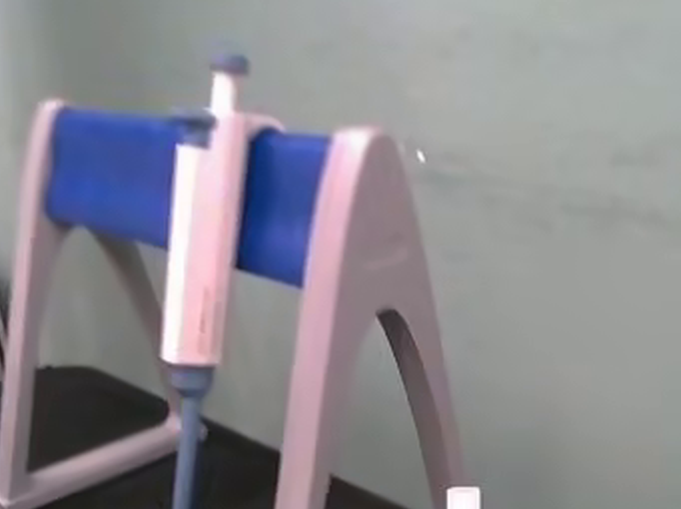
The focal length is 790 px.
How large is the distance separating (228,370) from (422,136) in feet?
1.636

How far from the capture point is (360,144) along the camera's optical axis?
0.336 metres

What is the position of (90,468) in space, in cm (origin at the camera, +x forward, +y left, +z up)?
(58.6, 18.4, -15.9)

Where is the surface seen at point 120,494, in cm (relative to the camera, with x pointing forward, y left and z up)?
(57.3, 15.9, -17.5)

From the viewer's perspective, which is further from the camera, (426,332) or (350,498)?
(350,498)

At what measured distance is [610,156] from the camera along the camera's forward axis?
0.652 metres

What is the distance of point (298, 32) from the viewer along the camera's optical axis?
87.8cm

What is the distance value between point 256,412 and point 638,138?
2.199ft

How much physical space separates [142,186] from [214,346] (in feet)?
0.412

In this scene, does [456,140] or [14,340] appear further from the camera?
[456,140]

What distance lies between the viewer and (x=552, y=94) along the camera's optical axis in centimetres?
67.9

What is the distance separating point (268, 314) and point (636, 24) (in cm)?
58.1

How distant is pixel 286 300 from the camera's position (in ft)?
3.249

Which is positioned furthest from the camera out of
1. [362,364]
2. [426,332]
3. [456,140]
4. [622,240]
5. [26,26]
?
[26,26]

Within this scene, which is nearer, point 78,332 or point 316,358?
point 316,358

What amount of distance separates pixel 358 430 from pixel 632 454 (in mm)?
356

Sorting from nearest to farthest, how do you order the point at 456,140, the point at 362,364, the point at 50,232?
the point at 50,232 < the point at 456,140 < the point at 362,364

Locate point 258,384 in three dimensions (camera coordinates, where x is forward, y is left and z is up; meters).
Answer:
(1.082, 0.111, -0.179)

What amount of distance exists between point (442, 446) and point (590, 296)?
0.329 m

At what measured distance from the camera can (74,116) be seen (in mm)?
514

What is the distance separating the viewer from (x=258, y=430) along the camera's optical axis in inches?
43.58

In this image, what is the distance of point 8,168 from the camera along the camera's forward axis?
1.460 meters

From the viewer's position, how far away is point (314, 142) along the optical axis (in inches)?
14.39
